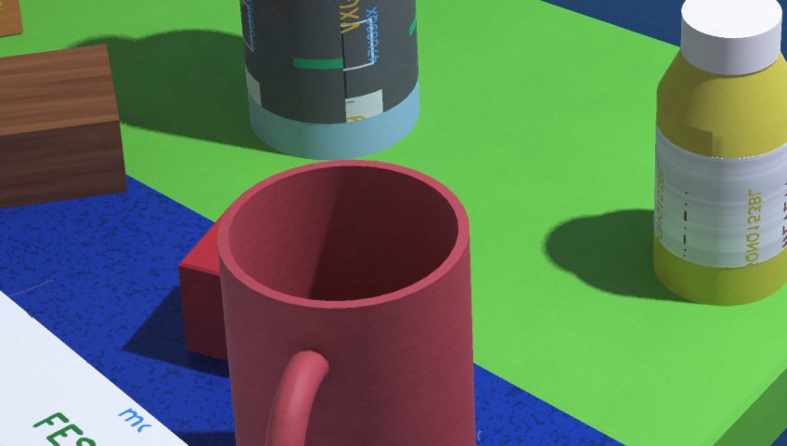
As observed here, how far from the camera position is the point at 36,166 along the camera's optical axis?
35.84 inches

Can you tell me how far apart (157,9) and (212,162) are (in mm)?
105

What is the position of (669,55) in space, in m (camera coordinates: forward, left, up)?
(0.980, -0.099, 0.060)

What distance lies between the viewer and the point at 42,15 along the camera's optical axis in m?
1.020

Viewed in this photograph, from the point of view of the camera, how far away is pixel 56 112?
2.988ft

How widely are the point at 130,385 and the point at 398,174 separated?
0.435 feet

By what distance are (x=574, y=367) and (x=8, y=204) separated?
0.207m

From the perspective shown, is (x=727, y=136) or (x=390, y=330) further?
(x=727, y=136)

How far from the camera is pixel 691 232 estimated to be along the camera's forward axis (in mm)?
847

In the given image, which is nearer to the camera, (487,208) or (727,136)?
(727,136)

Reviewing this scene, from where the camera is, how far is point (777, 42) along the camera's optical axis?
32.29 inches

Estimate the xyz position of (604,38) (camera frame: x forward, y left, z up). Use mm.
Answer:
(991, -76, 67)

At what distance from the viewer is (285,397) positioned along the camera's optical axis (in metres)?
0.699

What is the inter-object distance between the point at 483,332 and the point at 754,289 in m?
0.086

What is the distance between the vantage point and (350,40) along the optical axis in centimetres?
90.7

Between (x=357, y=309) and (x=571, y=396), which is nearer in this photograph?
(x=357, y=309)

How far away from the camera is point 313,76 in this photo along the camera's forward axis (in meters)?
0.915
